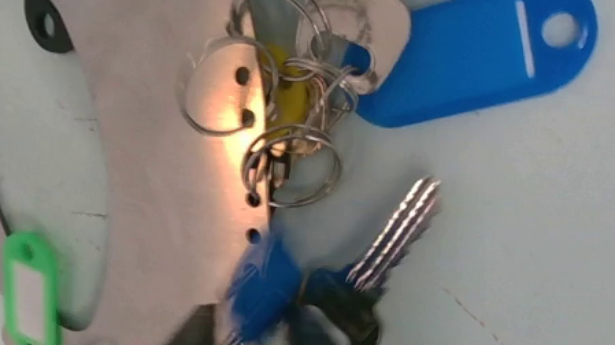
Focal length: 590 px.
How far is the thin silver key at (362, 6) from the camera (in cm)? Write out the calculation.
True size ≈ 1.8 cm
Endpoints: (320, 6), (405, 7)
Apparent size = √((405 - 320)² + (7 - 6)²) = 85 px
Distance from the camera = focal length · true size / apparent size = 590 · 1.8 / 85 = 12.5 cm
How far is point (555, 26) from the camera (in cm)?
10.9
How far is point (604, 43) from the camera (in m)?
0.107
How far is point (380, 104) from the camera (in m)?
0.126
